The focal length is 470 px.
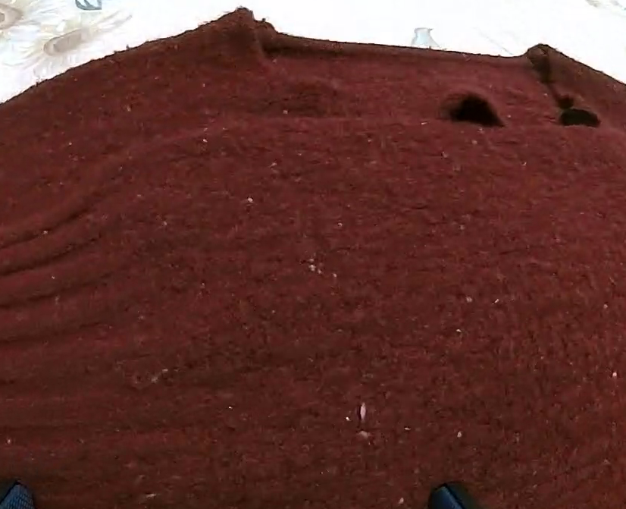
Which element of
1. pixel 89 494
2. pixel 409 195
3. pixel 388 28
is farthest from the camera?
pixel 388 28

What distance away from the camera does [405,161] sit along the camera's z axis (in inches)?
5.77

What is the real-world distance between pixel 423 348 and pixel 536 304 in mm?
41

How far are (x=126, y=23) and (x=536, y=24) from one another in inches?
12.66

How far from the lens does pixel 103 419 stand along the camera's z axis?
10.4cm

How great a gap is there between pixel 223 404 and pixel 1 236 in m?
0.092

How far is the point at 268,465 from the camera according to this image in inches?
3.97

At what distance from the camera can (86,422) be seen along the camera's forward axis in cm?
10.3

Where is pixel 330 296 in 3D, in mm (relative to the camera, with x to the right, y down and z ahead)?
(5, 11, 123)

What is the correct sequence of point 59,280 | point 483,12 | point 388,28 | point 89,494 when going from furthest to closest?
1. point 483,12
2. point 388,28
3. point 59,280
4. point 89,494

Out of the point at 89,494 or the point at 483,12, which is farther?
the point at 483,12

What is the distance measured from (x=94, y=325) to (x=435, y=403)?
93 millimetres

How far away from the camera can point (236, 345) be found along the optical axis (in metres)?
0.114

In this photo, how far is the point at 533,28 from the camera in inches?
12.86

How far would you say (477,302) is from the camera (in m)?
0.127

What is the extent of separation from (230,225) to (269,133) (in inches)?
1.43

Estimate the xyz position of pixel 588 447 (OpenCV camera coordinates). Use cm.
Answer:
(8.4, 5.0, 11.2)

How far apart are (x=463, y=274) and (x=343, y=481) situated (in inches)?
2.62

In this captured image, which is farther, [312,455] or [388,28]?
[388,28]

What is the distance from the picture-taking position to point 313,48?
182 mm

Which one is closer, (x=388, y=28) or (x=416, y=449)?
(x=416, y=449)

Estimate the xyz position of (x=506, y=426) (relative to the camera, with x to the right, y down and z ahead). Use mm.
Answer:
(54, 43, 112)

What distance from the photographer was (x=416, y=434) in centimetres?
10.9
